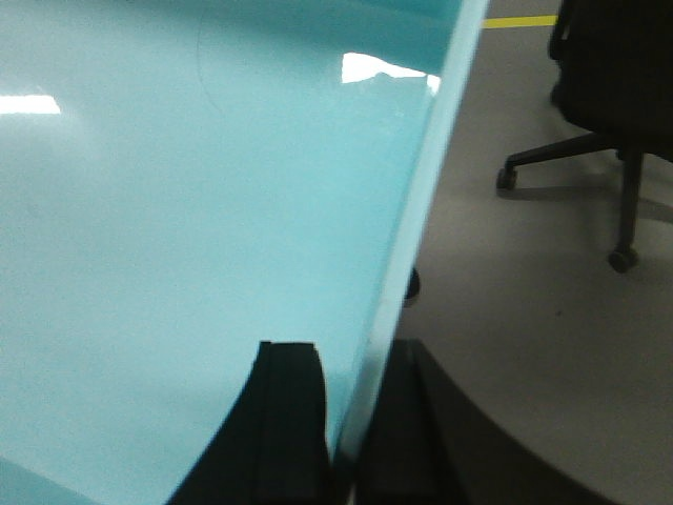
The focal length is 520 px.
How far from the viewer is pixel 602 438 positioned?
1.120 metres

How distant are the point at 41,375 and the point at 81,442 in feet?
0.102

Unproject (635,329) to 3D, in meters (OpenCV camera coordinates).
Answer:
(0.713, 0.220, 1.240)

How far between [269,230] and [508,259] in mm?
1263

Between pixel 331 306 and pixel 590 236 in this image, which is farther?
pixel 590 236

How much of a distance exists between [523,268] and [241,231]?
126.4 centimetres

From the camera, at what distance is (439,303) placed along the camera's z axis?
1.336 m

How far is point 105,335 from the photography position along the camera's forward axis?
0.668ft

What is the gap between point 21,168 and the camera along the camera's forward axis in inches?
8.81

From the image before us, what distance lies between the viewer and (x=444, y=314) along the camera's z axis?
1316 millimetres

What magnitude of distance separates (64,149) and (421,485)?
208mm

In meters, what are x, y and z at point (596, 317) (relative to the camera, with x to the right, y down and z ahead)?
(0.636, 0.195, 1.269)

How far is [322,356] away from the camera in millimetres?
188

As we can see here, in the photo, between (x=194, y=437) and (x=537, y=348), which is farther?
(x=537, y=348)

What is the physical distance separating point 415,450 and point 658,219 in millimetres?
1558

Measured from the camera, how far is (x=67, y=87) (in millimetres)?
226

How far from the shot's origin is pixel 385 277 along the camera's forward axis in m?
0.126

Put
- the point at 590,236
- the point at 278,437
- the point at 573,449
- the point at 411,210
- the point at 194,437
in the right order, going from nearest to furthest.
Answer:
the point at 278,437, the point at 411,210, the point at 194,437, the point at 573,449, the point at 590,236

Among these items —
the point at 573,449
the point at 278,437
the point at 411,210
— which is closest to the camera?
the point at 278,437

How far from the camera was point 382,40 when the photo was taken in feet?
0.703

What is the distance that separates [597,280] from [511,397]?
0.387m

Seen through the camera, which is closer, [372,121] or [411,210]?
[411,210]

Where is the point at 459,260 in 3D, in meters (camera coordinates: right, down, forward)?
(0.332, 0.063, 1.388)
